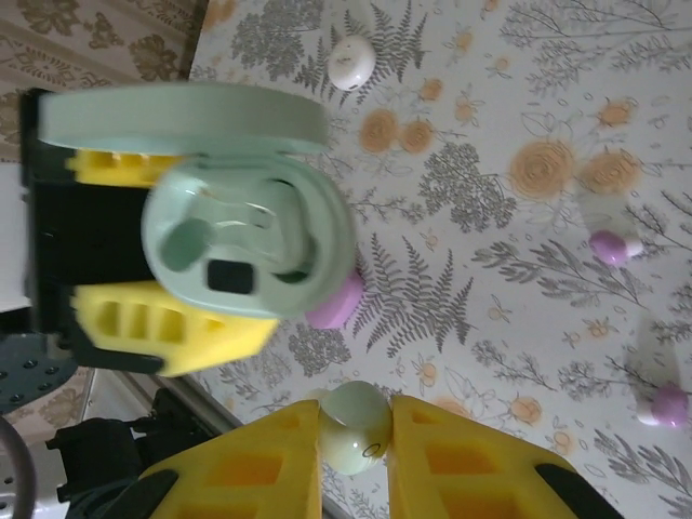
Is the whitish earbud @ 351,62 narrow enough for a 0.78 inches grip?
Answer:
no
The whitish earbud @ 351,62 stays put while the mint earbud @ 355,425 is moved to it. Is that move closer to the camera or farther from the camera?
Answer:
farther
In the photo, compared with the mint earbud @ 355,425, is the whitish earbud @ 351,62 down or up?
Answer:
up
